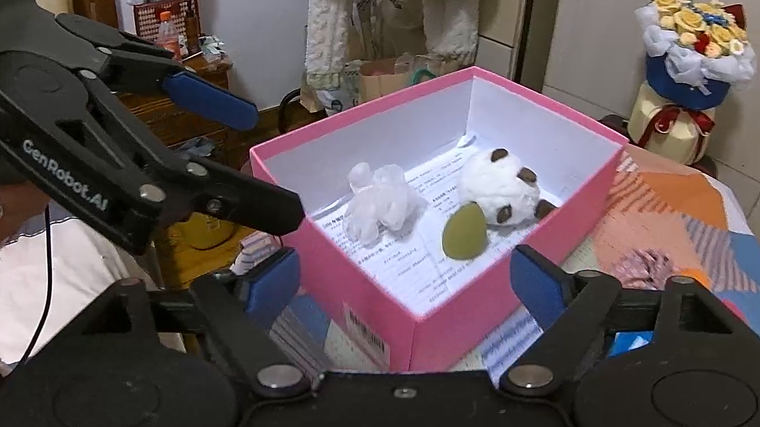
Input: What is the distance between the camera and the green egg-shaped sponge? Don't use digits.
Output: Fifteen inches.
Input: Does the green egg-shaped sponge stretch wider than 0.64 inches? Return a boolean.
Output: True
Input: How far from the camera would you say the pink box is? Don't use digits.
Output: Sixteen inches.
